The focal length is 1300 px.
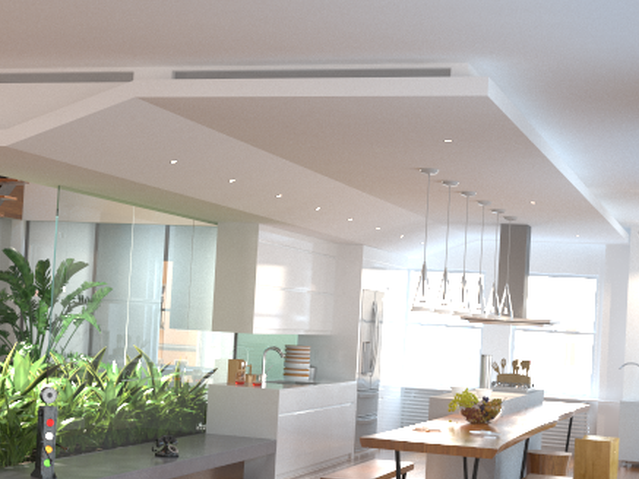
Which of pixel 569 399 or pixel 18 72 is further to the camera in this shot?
pixel 569 399

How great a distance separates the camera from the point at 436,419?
33.6ft

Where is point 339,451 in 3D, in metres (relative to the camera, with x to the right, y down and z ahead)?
(0.21, 2.18, 13.23)

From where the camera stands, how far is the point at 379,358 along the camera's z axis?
14579 millimetres

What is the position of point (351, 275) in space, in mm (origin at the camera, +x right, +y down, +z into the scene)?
(340, 383, 13819)

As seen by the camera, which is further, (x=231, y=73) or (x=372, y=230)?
(x=372, y=230)

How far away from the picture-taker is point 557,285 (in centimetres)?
1589

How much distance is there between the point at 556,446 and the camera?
50.9 feet

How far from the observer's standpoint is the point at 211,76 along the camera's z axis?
667cm

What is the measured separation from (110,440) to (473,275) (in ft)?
24.5

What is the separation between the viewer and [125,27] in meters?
5.82

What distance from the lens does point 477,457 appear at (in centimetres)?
842

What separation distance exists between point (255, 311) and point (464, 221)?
2835 millimetres

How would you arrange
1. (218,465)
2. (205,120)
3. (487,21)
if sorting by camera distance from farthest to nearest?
(218,465)
(205,120)
(487,21)

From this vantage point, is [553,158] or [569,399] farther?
[569,399]

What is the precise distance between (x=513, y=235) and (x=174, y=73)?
7144 millimetres

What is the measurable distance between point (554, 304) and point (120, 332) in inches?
294

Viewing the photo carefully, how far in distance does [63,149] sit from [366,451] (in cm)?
792

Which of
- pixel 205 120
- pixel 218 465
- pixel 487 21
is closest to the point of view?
pixel 487 21

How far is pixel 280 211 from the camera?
420 inches

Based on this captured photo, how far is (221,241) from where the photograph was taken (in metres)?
11.6

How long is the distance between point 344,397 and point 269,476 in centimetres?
218

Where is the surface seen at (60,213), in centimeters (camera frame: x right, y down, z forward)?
(-178, -18, 887)
